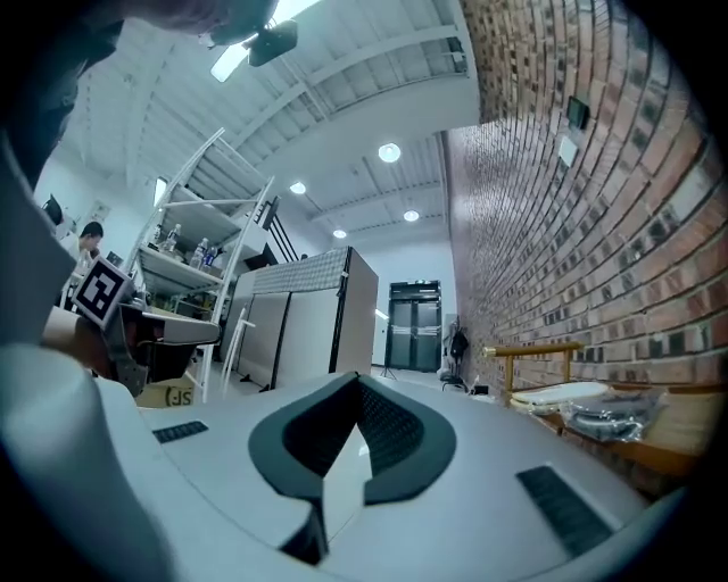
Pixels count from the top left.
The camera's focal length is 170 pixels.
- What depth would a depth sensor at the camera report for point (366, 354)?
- 2.10 metres
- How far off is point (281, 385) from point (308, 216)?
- 6.58 metres
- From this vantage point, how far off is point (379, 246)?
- 7.20 metres
